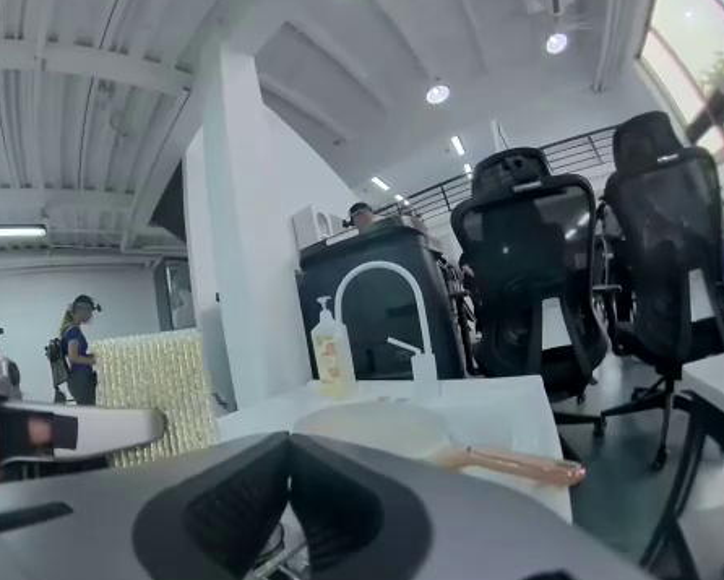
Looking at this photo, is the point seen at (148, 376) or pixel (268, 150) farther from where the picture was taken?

Pixel (268, 150)

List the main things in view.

Gripper, faucet, pump bottle, pan-like object, office chairs, people, ceiling lights

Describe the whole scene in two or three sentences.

A gripper's dark jaws reach toward a white sink unit with a curved white faucet, a pump bottle and a pan-like object with a copper-coloured handle. Behind it are black mesh office chairs and a dark partition, in a large white room with ceiling lights. Two people wearing headgear are visible in the background, one on the left and one behind the partition.

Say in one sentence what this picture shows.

It shows a gripper's view of a small white sink with a faucet and soap-like pump bottle in a bright, open workspace with office chairs and people.

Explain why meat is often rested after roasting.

Resting lets the juices settle back through the meat, so less runs out when it is carved.

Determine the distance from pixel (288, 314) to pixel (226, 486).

Roughly 0.85 m

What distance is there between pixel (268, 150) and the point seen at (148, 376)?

Roughly 1.14 m

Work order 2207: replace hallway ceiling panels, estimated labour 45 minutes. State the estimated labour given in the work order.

45 minutes

